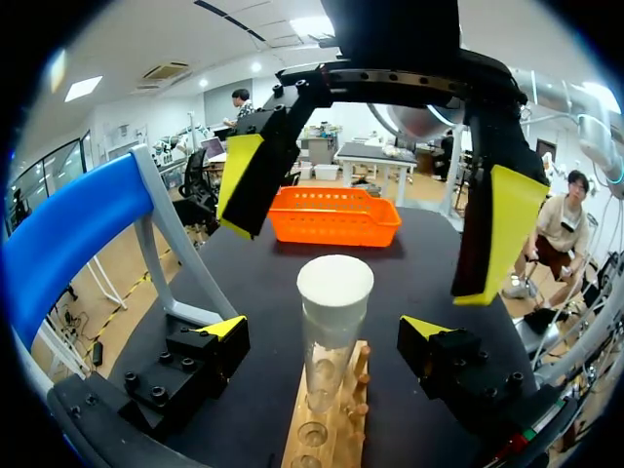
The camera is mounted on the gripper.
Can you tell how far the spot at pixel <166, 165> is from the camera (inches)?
91.0 inches.
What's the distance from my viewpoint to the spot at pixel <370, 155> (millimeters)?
1635 millimeters.
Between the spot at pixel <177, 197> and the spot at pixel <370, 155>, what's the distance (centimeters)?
348.8 centimeters.
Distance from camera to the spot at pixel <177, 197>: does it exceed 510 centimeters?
No.
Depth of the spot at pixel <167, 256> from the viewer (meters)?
1.686 meters.
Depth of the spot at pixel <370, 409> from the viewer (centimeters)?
17.8 centimeters.
